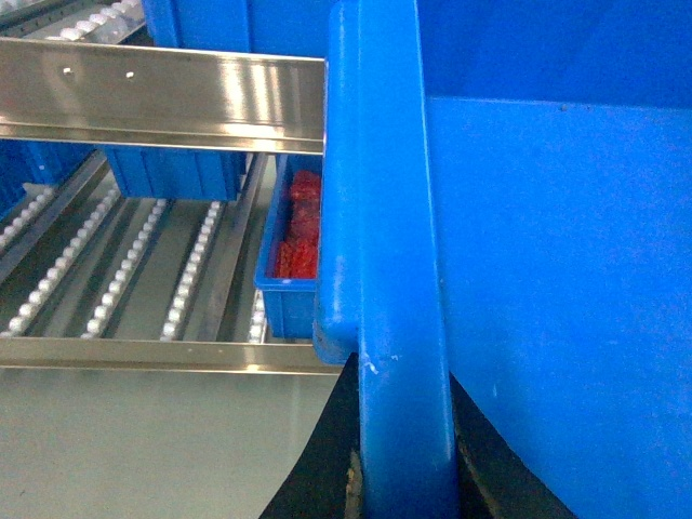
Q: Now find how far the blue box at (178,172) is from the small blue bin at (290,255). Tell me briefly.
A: Close to 39.5 cm.
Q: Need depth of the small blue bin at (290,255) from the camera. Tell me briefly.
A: 87.4 cm or so.
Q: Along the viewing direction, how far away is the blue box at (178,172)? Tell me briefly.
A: Maybe 104.5 cm.
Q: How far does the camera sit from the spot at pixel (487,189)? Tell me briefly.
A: Roughly 27.5 cm from the viewpoint.
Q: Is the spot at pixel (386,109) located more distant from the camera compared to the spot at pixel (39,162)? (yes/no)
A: no
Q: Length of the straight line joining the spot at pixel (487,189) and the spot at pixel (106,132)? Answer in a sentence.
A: It's about 44.1 cm.
